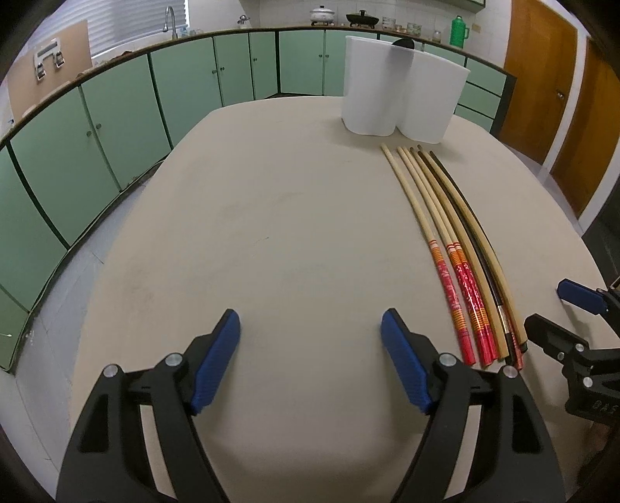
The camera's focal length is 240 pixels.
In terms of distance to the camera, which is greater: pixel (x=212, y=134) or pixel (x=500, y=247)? pixel (x=212, y=134)
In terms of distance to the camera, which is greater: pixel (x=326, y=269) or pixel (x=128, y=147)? pixel (x=128, y=147)
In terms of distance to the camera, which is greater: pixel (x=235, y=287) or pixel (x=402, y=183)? pixel (x=402, y=183)
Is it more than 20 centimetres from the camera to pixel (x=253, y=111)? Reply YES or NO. YES
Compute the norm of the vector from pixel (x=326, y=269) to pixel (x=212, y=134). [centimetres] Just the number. 26.0
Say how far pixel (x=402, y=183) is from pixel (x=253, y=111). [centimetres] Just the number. 26.7
